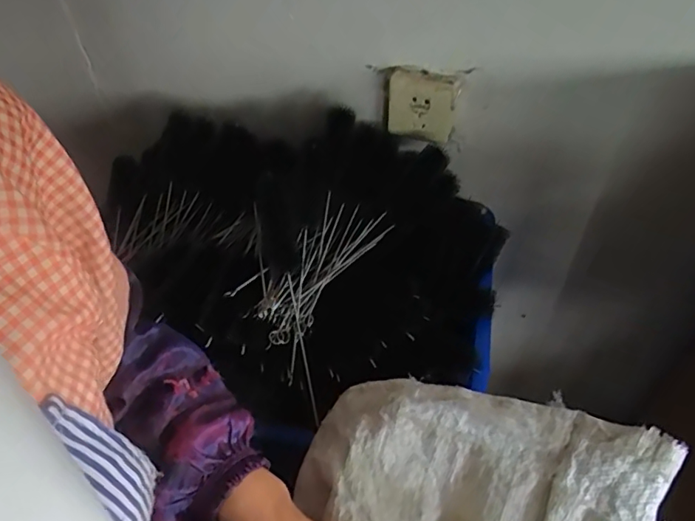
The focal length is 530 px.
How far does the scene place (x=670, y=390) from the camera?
0.817 metres

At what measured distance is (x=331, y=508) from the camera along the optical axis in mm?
395

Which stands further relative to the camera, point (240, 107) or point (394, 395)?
point (240, 107)

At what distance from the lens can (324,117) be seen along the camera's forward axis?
71.1cm

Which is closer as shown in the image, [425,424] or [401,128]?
[425,424]

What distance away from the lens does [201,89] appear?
3.002ft

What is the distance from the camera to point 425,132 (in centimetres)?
72.6

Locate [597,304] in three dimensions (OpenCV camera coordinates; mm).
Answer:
(425, 75, 899)

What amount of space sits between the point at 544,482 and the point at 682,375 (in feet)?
1.667

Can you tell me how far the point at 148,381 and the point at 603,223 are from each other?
720 mm

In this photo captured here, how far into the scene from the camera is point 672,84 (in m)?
0.620

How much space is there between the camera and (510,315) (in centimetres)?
101.0

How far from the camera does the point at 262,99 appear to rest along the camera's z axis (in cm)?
84.1

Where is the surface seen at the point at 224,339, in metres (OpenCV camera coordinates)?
(-0.124, 0.080, 0.536)

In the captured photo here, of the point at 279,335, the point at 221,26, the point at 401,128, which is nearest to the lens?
the point at 279,335

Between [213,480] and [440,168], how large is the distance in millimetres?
505

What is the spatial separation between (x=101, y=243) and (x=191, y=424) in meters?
0.144

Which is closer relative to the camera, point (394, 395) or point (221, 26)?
point (394, 395)

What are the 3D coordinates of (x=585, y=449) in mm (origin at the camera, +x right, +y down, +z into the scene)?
(193, 154, 430)

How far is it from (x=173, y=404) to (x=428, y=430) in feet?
0.675

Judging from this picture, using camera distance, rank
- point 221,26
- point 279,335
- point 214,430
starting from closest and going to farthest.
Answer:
point 214,430 → point 279,335 → point 221,26

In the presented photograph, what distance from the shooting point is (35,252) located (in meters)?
0.212

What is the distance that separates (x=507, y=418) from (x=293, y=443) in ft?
0.791
